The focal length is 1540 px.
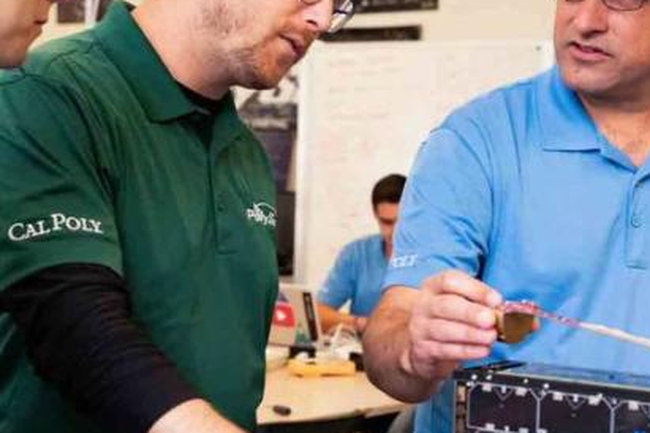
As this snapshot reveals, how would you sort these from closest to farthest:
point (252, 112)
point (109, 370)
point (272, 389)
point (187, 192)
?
1. point (109, 370)
2. point (187, 192)
3. point (272, 389)
4. point (252, 112)

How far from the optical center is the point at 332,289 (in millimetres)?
6595

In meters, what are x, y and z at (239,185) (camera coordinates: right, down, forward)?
(-0.13, -0.05, 2.27)

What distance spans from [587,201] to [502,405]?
0.65 m

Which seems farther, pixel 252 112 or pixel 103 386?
pixel 252 112

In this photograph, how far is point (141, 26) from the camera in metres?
2.23

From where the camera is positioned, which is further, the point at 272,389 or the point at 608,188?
the point at 272,389

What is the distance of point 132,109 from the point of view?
6.97 ft

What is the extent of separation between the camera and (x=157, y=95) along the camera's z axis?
7.09 feet

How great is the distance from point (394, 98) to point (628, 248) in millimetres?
6020

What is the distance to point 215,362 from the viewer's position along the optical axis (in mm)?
2129

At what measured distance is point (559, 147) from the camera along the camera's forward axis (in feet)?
7.72

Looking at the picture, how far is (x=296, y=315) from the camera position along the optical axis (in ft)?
18.2

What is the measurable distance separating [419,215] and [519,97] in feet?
0.89

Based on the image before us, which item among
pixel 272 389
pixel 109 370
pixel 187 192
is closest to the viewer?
pixel 109 370

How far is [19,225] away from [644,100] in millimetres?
1076

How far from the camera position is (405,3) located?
887 centimetres

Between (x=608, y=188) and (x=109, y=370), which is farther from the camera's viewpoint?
(x=608, y=188)

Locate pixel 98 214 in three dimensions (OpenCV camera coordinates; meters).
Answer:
(-0.28, 0.00, 1.93)

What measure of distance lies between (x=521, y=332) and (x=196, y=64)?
2.09 feet

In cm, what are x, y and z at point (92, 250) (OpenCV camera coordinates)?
(-28, 4, 187)

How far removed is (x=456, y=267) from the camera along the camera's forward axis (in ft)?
7.39

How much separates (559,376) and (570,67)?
78 centimetres
